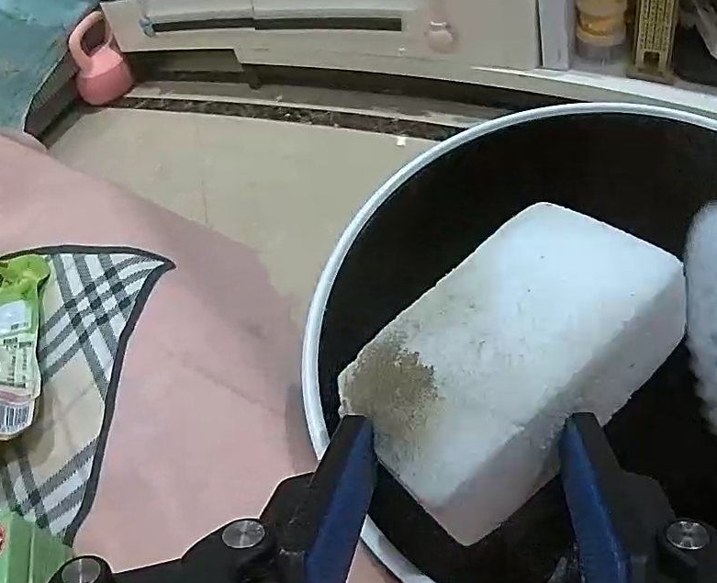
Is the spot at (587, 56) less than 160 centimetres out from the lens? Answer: Yes
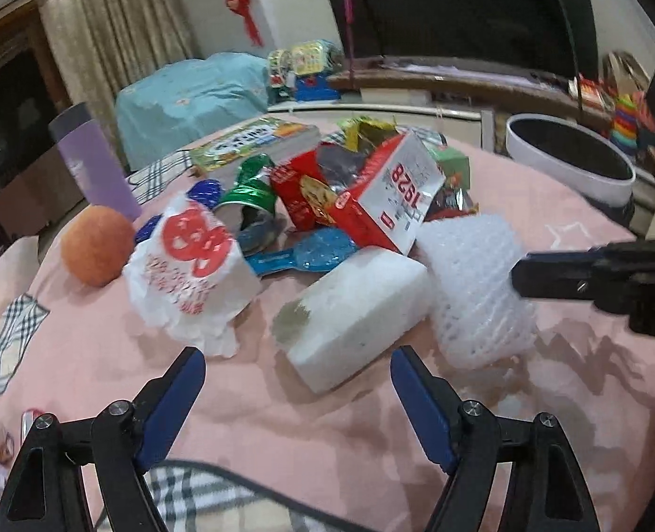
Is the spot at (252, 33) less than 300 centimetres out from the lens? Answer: Yes
